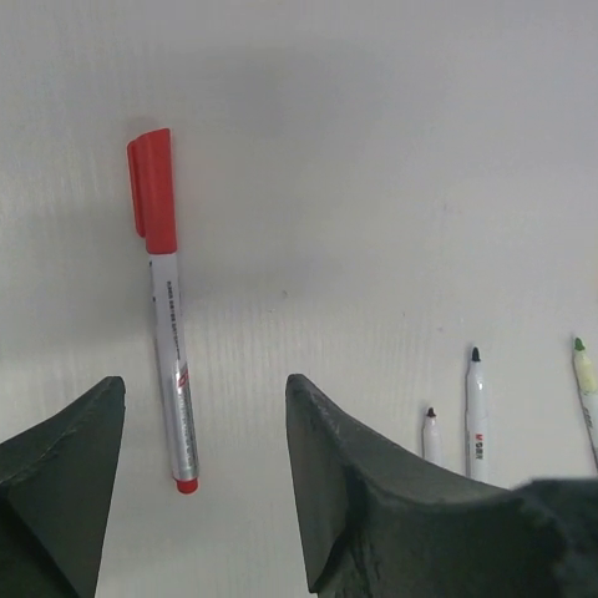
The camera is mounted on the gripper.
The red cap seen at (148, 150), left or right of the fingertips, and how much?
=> 0.7 in to the left
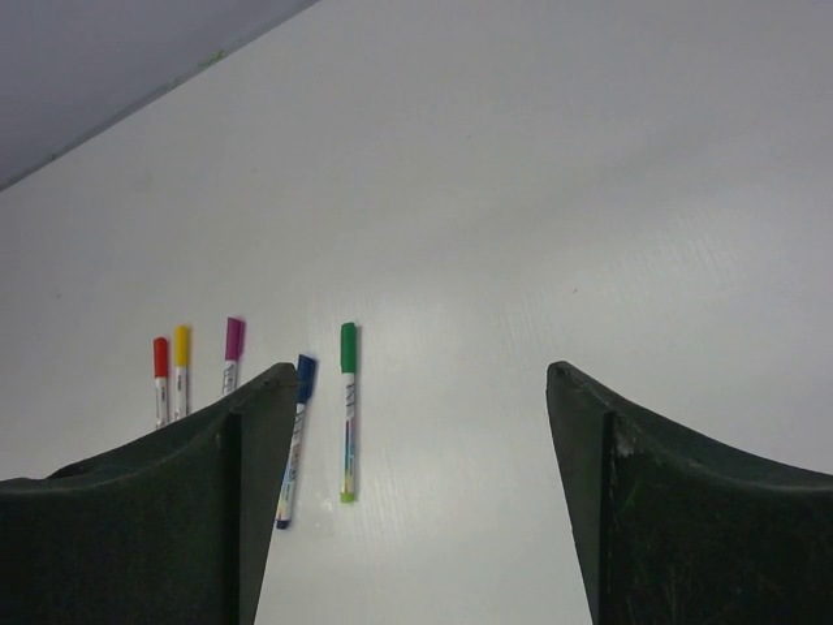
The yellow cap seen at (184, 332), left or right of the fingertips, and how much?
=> 9.4 in to the left
